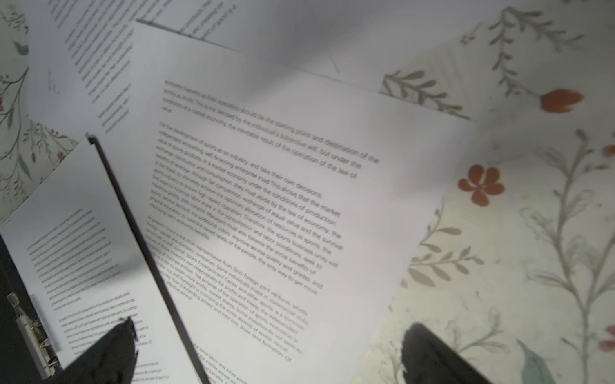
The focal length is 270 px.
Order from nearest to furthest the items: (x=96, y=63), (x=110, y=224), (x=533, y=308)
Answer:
1. (x=533, y=308)
2. (x=96, y=63)
3. (x=110, y=224)

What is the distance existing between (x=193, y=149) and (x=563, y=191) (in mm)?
190

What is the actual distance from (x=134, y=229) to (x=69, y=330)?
17.8 cm

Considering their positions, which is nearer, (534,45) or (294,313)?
(534,45)

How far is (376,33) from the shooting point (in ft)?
0.437

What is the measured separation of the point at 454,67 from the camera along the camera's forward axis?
0.420 feet

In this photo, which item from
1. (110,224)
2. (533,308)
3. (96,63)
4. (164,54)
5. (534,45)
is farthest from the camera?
(110,224)

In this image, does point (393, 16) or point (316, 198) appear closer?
point (393, 16)

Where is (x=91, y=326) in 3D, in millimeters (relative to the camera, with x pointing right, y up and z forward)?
(-225, -131, 262)

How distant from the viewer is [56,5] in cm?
19.1

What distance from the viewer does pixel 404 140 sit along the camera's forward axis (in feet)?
0.459

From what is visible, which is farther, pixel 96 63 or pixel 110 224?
pixel 110 224

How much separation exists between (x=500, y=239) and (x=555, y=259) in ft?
0.066

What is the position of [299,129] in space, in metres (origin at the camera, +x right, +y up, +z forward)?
(-0.006, 0.033, 0.154)

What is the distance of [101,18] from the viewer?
18.0 cm

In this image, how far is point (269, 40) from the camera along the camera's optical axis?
14.8cm

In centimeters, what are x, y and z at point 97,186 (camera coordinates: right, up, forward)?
(-18.2, 0.4, 21.6)

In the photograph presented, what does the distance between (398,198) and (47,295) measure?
0.382 m

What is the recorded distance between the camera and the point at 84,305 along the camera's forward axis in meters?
0.259

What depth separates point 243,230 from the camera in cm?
18.0

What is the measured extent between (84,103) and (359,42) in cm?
21.8

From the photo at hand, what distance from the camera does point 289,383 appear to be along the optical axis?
19.4 cm

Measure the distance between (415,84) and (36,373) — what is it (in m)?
0.529
